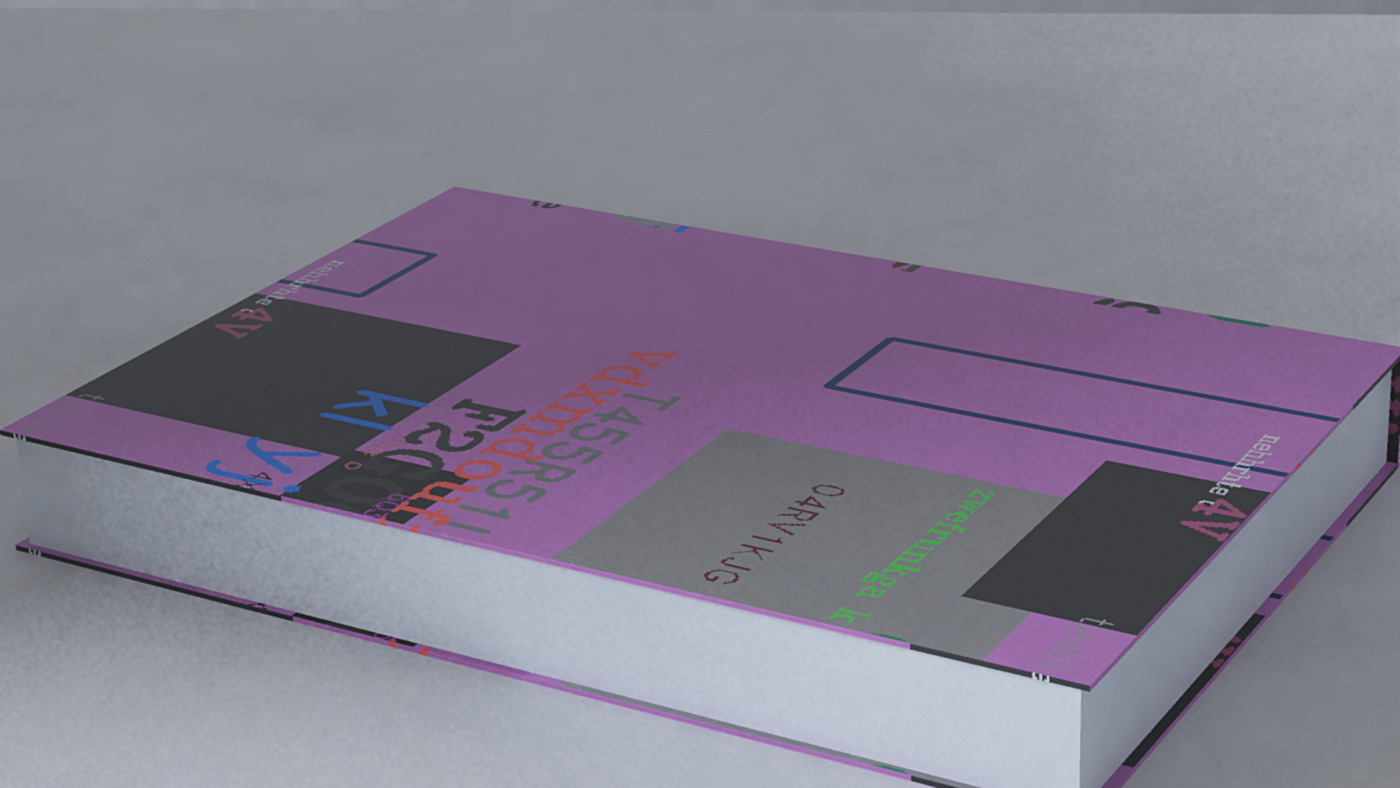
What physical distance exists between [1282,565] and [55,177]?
33.3 centimetres

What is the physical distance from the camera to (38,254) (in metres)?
0.667

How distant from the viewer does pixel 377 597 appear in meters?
0.494

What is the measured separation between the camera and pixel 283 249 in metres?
0.665

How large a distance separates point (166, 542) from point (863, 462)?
0.117 meters

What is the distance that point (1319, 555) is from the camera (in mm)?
511

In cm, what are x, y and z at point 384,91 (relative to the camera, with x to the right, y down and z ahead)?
(-7.9, -7.5, 76.7)

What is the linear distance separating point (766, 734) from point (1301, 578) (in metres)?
0.101

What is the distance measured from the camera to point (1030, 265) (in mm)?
641

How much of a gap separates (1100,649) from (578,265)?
0.588 ft

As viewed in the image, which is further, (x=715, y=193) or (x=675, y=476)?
(x=715, y=193)

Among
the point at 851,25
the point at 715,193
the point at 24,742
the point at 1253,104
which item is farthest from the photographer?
the point at 851,25

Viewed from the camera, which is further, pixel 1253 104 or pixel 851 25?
pixel 851 25

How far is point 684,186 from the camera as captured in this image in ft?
2.277

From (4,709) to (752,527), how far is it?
0.120 metres

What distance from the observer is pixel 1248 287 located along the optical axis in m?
0.626

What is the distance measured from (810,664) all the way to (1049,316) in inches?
4.84

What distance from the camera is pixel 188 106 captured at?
76.1 centimetres

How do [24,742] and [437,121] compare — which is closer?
[24,742]

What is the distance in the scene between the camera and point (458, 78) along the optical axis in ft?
2.542

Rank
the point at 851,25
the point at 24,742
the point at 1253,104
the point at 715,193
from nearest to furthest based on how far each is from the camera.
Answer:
1. the point at 24,742
2. the point at 715,193
3. the point at 1253,104
4. the point at 851,25

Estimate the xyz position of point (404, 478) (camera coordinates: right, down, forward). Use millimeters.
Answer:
(-48, 14, 499)

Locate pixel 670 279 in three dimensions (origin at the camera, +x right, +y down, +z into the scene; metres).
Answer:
(-0.006, -0.021, 0.577)
